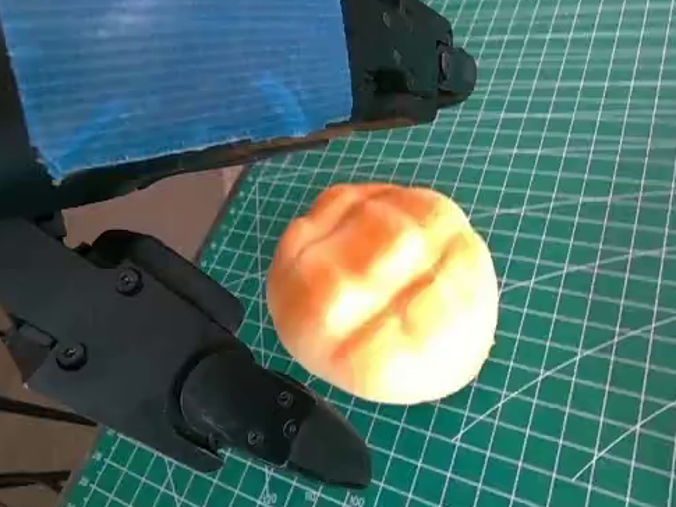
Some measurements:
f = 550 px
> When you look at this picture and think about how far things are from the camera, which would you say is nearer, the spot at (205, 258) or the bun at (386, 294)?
the bun at (386, 294)
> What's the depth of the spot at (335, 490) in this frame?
about 178mm
